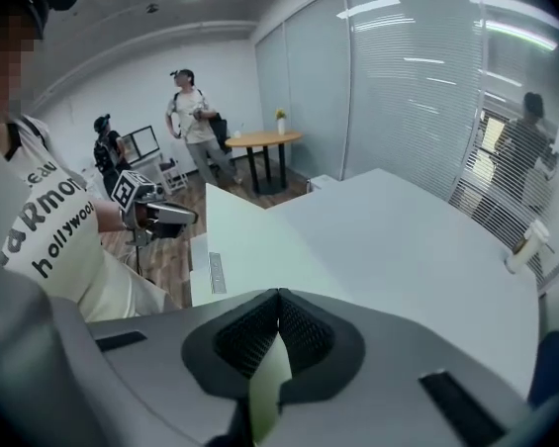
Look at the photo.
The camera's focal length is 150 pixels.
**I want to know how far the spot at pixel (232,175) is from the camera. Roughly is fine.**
The distance from the camera to the spot at pixel (232,175) is 2.3 meters.

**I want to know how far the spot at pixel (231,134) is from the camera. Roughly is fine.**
The distance from the camera to the spot at pixel (231,134) is 2.7 meters.

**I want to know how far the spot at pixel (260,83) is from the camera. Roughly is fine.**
The distance from the camera to the spot at pixel (260,83) is 2.2 meters.

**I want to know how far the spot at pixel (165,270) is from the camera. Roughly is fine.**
The distance from the camera to the spot at pixel (165,270) is 1.2 meters.

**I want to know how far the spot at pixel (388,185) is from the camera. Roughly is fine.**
The distance from the camera to the spot at pixel (388,185) is 0.6 meters.

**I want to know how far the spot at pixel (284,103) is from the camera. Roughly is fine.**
The distance from the camera to the spot at pixel (284,103) is 1.9 meters.

